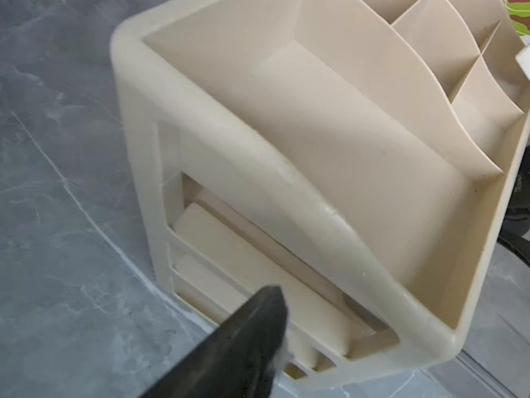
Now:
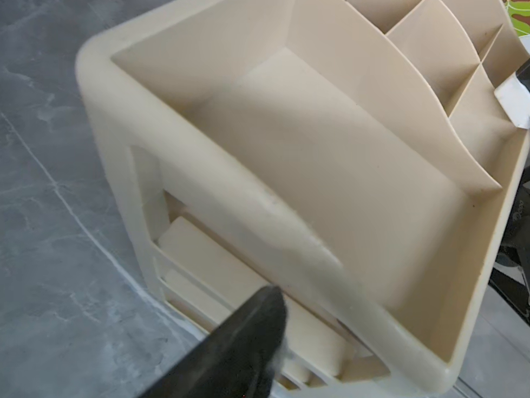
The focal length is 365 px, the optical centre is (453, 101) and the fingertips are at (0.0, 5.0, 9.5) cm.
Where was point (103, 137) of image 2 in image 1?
[130, 115]
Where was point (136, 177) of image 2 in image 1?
[160, 155]
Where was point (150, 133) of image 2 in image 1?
[179, 108]
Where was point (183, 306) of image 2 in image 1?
[192, 297]
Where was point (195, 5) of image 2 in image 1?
out of view
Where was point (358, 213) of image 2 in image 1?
[366, 196]
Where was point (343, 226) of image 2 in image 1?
[352, 208]
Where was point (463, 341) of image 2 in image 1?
[468, 312]
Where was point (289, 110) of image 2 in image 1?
[299, 99]
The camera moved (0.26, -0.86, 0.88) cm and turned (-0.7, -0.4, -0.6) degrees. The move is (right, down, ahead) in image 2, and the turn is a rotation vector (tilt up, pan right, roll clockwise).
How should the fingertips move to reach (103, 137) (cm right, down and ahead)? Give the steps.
Match in image 1: (130, 115)
Lens distortion: small
Corrected for the turn = (130, 115) rotated by (0.7, 0.4, 0.6) degrees = (135, 107)
Shift in x = 135 - 103 = 32 px
Pixels from centre = 135 - 453 = -318 px
Depth = (focal length × move right - pixels from centre × move ahead) / shift = (365 × 0.26 - (-318) × 0.88) / 32 = (94.9 - (-279.84)) / 32 = 374.74 / 32 = 11.7 cm
Right of the camera = (x - centre x) × depth / focal length = (103 - 453) × 11.7 / 365 = -11.2 cm
Down from the camera = (y - centre y) × depth / focal length = (137 - 101) × 11.7 / 365 = 1.2 cm
From the fingertips = (right, down, depth) - fingertips = (-11.2, 1.2, 11.7) - (0.0, 5.0, 9.5) = (-11.2, -3.8, 2.2) cm
If I closed now, would that point be between the fingertips? no
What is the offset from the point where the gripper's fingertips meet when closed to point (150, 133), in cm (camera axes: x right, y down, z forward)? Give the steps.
Match in image 1: (179, 108)
Lens distortion: small
Corrected for the turn = (179, 108) rotated by (0.7, 0.4, 0.6) degrees = (183, 101)
Shift in x = 183 - 150 = 33 px
Pixels from centre = 183 - 453 = -270 px
Depth = (focal length × move right - pixels from centre × move ahead) / shift = (365 × 0.26 - (-270) × 0.88) / 33 = (94.9 - (-237.6)) / 33 = 332.5 / 33 = 10.1 cm
Right of the camera = (x - centre x) × depth / focal length = (150 - 453) × 10.1 / 365 = -8.4 cm
Down from the camera = (y - centre y) × depth / focal length = (133 - 101) × 10.1 / 365 = 0.9 cm
From the fingertips = (right, down, depth) - fingertips = (-8.4, 0.9, 10.1) - (0.0, 5.0, 9.5) = (-8.4, -4.1, 0.6) cm
If I closed now, would that point be between the fingertips? no
